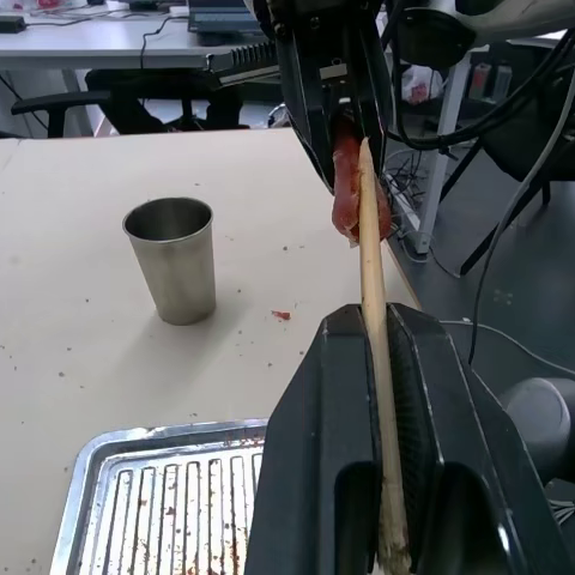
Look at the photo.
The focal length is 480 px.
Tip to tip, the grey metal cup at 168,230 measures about 10 cm.
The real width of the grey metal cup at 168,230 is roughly 5 cm.
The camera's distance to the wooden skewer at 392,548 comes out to 7 cm.
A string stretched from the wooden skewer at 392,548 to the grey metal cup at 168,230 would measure 34 cm.
